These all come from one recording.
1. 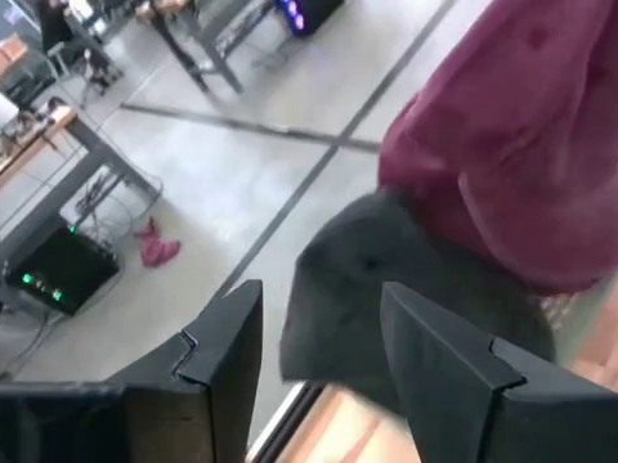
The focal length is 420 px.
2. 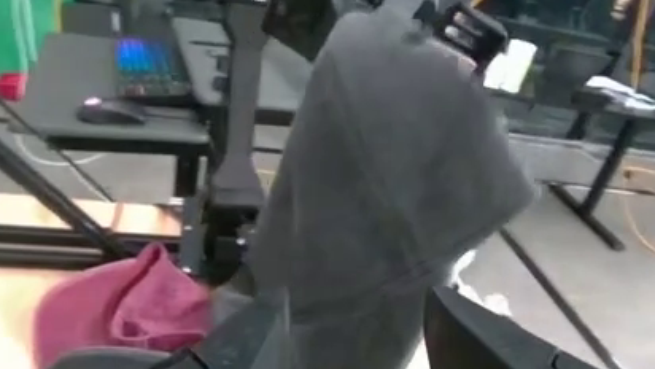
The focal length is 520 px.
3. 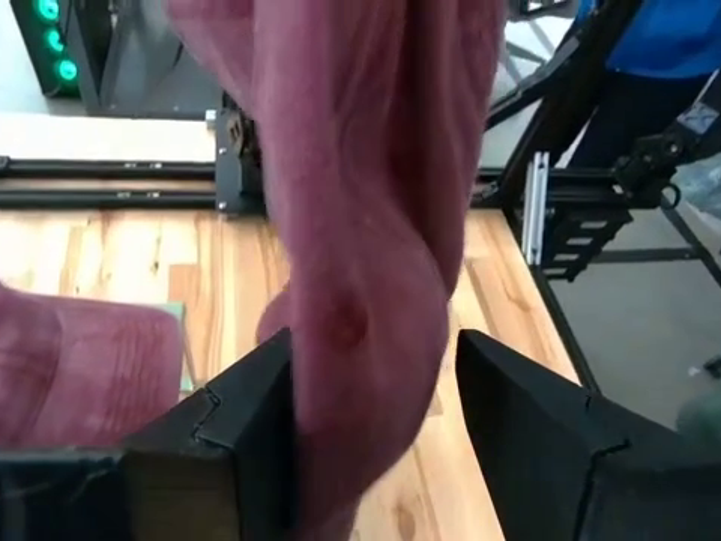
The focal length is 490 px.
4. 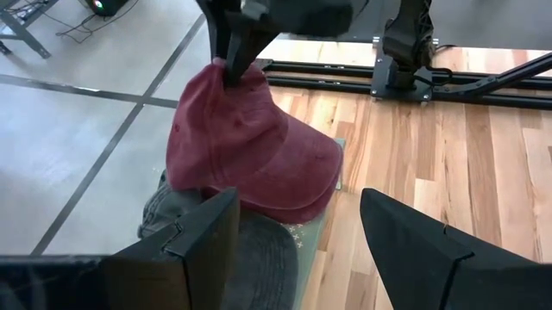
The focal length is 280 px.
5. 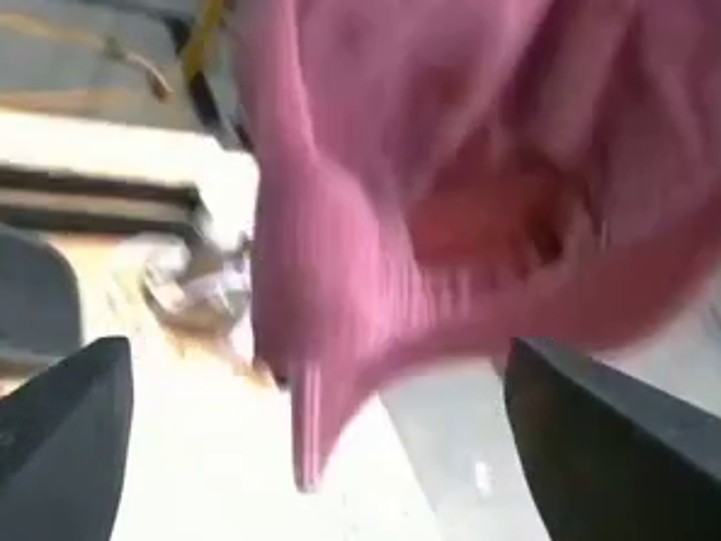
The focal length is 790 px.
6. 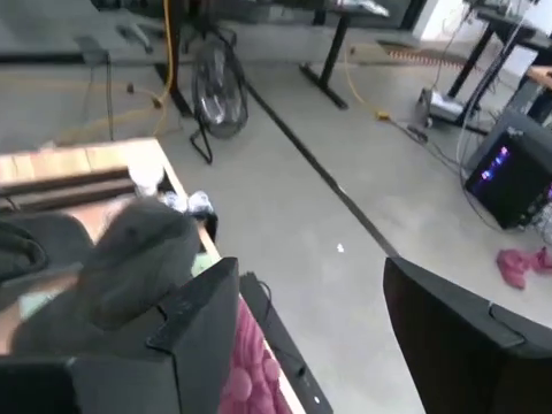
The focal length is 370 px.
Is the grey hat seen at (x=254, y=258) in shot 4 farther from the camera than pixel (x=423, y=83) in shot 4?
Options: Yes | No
No

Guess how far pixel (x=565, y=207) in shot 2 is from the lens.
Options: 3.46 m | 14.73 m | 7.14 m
3.46 m

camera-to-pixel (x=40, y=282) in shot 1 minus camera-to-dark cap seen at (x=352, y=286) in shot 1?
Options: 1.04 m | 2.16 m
2.16 m

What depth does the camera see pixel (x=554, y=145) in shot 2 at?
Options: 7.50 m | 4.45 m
4.45 m

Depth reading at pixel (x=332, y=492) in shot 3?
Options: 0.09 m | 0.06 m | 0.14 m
0.09 m

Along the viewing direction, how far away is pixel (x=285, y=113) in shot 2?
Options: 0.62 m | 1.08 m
1.08 m

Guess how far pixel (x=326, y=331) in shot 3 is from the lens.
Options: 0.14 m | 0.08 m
0.08 m

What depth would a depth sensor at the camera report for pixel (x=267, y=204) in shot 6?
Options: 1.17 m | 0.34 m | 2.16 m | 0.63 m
2.16 m

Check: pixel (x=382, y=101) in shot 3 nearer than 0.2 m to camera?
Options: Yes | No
Yes

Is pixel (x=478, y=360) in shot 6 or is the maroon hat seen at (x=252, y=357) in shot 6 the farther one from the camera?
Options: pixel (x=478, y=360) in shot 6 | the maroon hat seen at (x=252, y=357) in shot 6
the maroon hat seen at (x=252, y=357) in shot 6

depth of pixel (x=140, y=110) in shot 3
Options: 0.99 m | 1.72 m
1.72 m

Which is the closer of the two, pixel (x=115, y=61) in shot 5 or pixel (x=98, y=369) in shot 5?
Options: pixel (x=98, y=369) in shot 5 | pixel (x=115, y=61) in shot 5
pixel (x=98, y=369) in shot 5

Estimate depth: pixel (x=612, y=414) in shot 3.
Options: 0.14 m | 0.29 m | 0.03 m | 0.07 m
0.07 m

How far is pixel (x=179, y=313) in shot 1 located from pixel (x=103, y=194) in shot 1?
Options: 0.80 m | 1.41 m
1.41 m

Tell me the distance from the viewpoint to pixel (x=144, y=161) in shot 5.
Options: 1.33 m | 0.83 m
0.83 m

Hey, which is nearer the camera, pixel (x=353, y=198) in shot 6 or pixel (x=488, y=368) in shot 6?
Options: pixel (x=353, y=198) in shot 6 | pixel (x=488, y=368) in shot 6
pixel (x=488, y=368) in shot 6

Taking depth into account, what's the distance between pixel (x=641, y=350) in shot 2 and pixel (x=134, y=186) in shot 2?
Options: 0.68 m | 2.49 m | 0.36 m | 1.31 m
2.49 m

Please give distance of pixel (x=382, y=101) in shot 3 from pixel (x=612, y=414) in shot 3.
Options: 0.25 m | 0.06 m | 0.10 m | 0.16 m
0.06 m

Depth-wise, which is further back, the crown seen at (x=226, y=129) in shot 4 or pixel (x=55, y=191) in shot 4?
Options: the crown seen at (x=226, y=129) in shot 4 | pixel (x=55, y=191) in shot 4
pixel (x=55, y=191) in shot 4

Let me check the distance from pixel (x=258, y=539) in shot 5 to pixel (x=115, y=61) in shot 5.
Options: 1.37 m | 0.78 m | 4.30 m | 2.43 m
2.43 m

